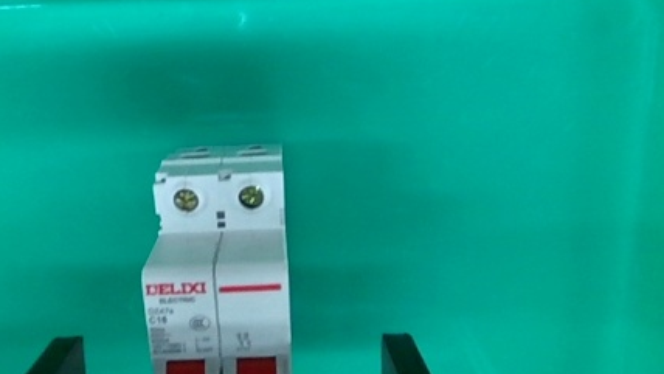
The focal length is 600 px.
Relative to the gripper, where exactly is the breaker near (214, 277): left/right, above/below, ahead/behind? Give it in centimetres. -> 0.3 cm to the left, then 2.8 cm up, then 1.7 cm back
